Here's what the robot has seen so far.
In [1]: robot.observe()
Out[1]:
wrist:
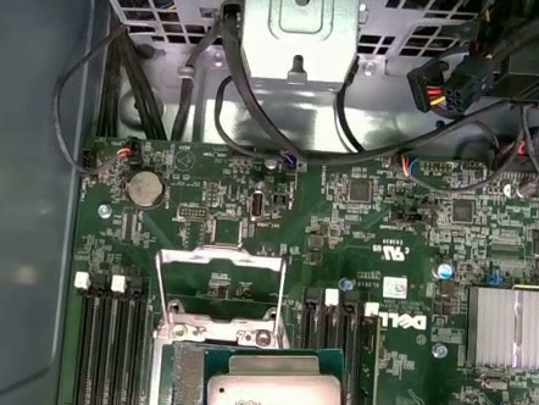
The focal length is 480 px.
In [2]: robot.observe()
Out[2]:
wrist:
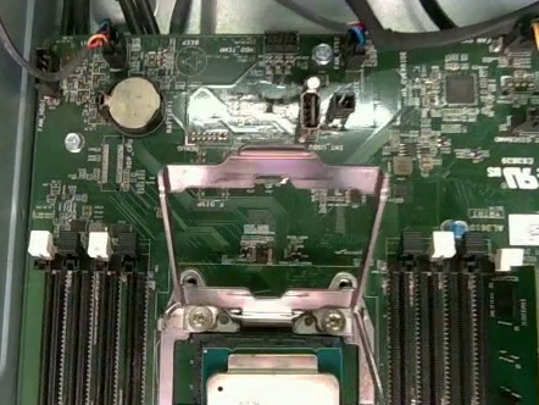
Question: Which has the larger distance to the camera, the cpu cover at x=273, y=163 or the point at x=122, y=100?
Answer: The point at x=122, y=100.

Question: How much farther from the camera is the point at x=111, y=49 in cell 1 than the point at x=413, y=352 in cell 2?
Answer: 12.8 cm.

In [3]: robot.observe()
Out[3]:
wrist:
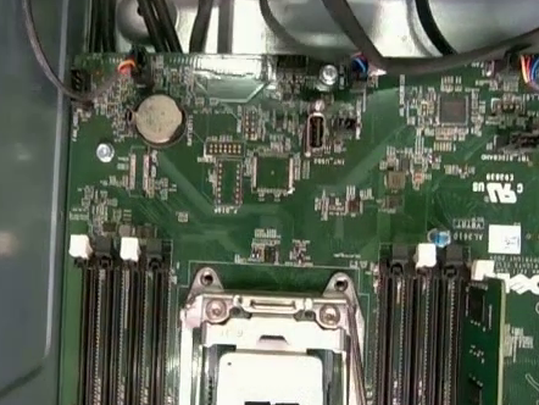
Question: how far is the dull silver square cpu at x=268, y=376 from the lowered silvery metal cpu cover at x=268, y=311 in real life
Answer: ~2.6 cm.

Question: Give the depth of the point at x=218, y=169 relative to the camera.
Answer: ~20.5 cm.

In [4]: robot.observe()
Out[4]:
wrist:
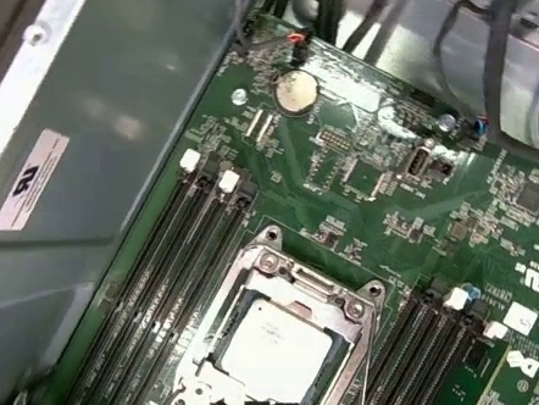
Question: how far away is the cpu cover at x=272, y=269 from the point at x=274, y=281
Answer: ~0.5 cm.

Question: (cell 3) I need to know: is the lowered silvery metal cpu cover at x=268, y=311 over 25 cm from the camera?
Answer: No.

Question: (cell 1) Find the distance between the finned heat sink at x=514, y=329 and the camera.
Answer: ~26.0 cm.

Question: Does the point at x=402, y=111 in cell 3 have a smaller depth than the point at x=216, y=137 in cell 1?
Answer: Yes.

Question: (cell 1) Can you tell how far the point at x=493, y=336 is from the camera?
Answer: ~26.1 cm.

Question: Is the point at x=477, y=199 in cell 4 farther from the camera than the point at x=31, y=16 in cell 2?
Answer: Yes.

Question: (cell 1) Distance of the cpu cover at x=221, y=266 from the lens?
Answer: ~27.3 cm.

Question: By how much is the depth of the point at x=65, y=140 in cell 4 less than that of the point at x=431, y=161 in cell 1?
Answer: 14.9 cm.

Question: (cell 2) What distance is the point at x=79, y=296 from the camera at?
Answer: ~17.0 cm.

